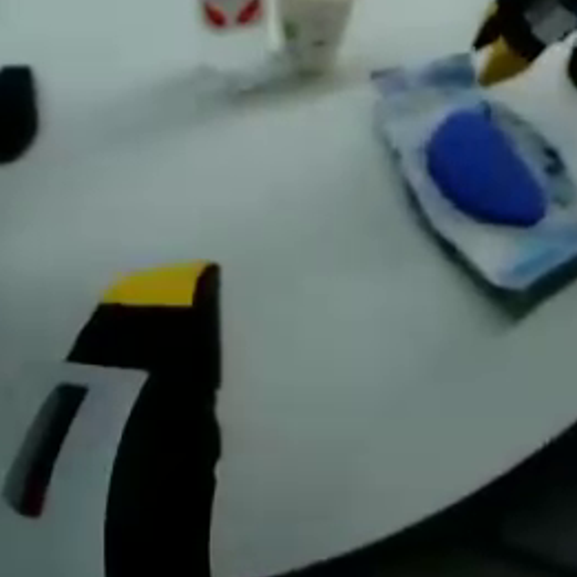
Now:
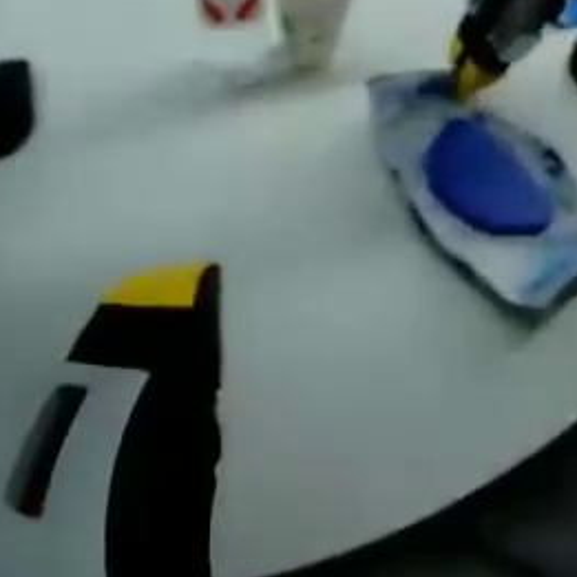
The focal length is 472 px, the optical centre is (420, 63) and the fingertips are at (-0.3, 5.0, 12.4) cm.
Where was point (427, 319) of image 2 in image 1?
[424, 312]
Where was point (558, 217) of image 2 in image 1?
[551, 211]
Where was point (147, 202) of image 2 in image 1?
[150, 203]
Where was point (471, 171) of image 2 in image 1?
[473, 165]
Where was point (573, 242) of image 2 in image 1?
[564, 234]
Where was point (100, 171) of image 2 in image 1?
[103, 174]
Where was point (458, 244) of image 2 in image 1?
[455, 233]
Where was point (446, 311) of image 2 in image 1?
[444, 300]
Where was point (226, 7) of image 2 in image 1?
[227, 12]
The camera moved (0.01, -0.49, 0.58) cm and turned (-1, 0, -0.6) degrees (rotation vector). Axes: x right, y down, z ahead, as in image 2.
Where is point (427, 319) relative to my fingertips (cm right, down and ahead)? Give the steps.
Same point in image 1: (424, 312)
Lens distortion: too large to triangulate
Estimated depth ≈ 24.7 cm
Right of the camera ≈ 0.4 cm
Down from the camera ≈ 15.0 cm
From the fingertips = (right, down, depth) - fingertips = (0.4, 15.0, 24.7) - (-0.3, 5.0, 12.4) = (0.7, 10.0, 12.3) cm
Is that point where the fingertips would close? no
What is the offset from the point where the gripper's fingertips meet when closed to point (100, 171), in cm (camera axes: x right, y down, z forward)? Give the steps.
Same point in image 1: (103, 174)
Lens distortion: too large to triangulate
Estimated depth ≈ 26.9 cm
Right of the camera ≈ -22.5 cm
Down from the camera ≈ 7.6 cm
From the fingertips = (right, down, depth) - fingertips = (-22.5, 7.6, 26.9) - (-0.3, 5.0, 12.4) = (-22.2, 2.6, 14.5) cm
Is that point where the fingertips would close? no
